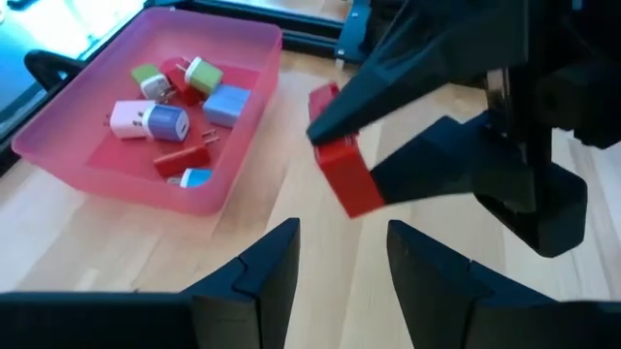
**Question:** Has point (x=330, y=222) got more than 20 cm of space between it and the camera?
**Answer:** Yes.

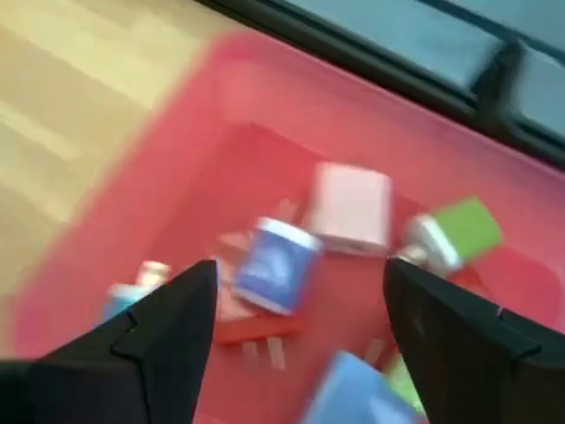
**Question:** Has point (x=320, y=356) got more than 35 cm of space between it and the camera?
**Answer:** No.

